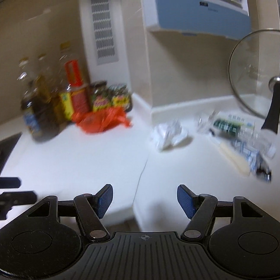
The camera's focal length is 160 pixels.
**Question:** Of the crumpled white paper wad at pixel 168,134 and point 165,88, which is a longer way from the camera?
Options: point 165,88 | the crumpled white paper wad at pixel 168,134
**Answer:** point 165,88

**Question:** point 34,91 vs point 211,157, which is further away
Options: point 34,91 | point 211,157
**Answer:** point 34,91

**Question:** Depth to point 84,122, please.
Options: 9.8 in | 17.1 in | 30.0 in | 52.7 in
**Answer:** 17.1 in

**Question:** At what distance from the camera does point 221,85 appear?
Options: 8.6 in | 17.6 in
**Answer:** 17.6 in

